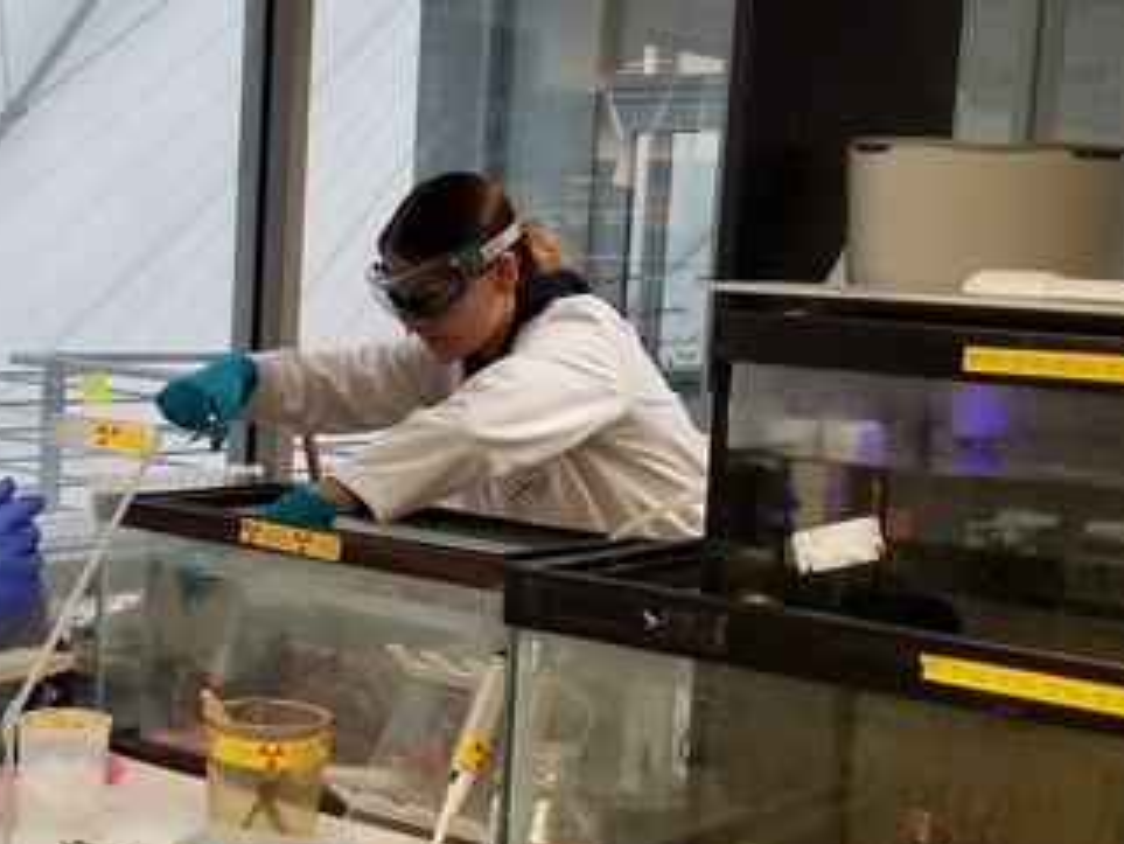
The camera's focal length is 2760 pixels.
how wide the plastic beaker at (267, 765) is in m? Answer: 0.12 m
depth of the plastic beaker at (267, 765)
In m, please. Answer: 2.76 m
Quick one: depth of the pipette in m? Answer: 2.69 m
